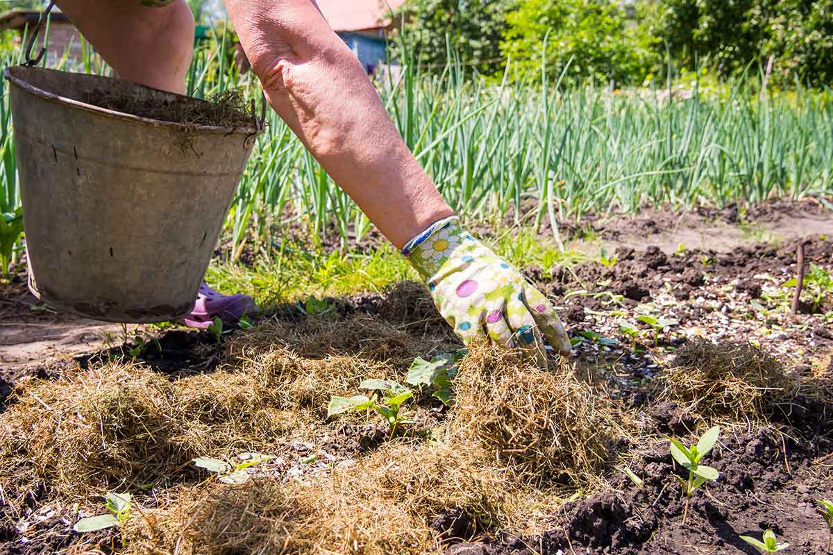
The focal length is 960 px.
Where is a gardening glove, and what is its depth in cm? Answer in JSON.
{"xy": [484, 291], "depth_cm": 103.0}
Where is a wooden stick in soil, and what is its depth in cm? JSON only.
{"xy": [799, 279], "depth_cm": 144.3}
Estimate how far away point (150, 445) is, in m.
0.994
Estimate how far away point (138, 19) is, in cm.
132.3
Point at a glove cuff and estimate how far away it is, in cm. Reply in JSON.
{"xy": [436, 245], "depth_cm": 105.8}
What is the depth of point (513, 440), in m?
0.993
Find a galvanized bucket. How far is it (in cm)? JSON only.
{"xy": [118, 196], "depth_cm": 114.5}
